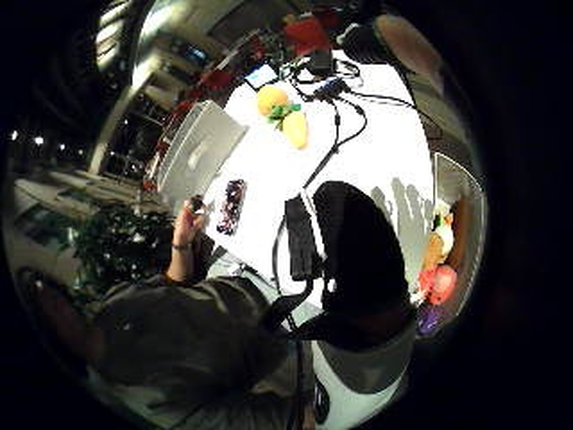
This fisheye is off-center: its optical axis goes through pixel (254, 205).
- Tell me if the spot at pixel (179,271) is farther away than the spot at pixel (233,106).
- no
- What distance is the spot at pixel (242,197) from the camera at?
- Looks like 341 mm.
- What distance is the spot at pixel (235,294) from the camera at?
- Looks like 323 mm.
- Please report the distance between the lens and the spot at pixel (246,289).
- I'd say 359 mm.
- Please determine how far apart the spot at pixel (188,208) and the spot at pixel (233,106) are.
- Just about 520 mm.
